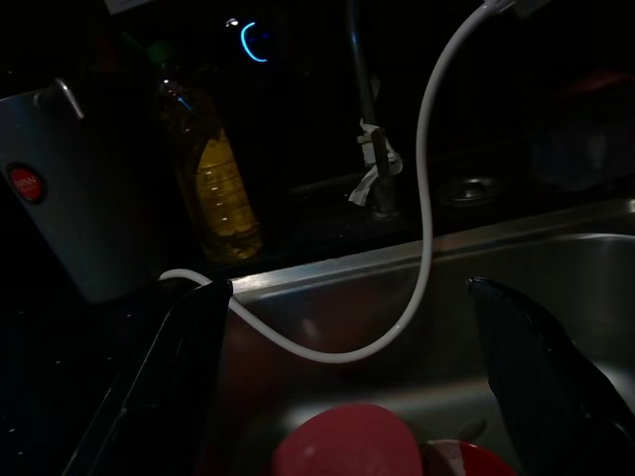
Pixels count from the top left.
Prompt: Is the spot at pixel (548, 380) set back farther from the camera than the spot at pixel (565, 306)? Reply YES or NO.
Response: NO.

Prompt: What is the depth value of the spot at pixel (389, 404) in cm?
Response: ~48.7 cm.

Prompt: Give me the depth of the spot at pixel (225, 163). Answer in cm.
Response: ~46.2 cm.

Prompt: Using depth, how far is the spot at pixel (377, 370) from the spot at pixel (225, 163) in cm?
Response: ~30.7 cm.

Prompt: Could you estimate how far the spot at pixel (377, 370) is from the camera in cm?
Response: ~48.4 cm.

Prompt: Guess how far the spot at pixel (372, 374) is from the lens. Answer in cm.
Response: ~48.6 cm.

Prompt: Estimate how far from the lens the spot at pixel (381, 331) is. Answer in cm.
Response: ~46.8 cm.

